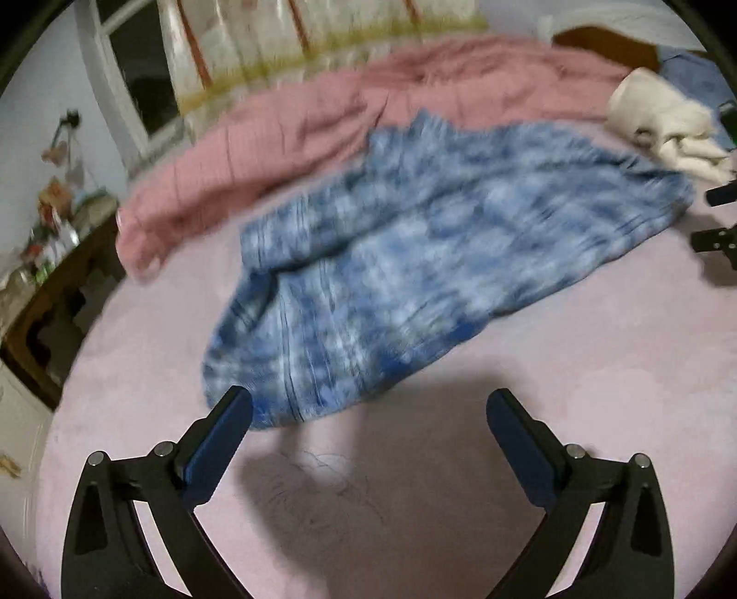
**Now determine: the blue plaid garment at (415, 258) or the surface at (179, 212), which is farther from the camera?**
The surface at (179, 212)

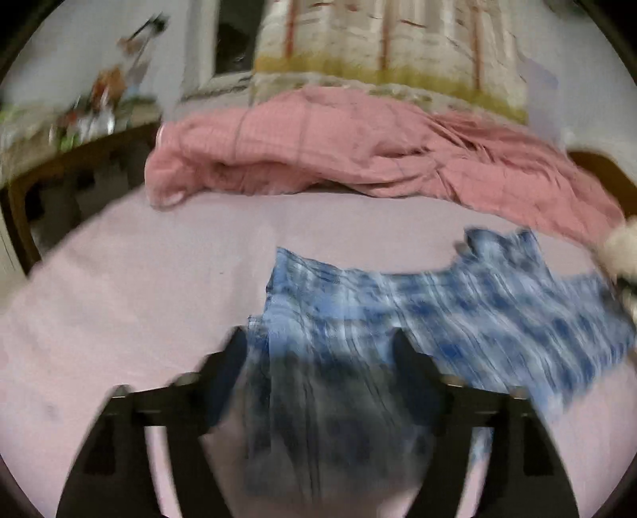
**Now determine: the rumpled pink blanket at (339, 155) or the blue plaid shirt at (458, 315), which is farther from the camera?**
The rumpled pink blanket

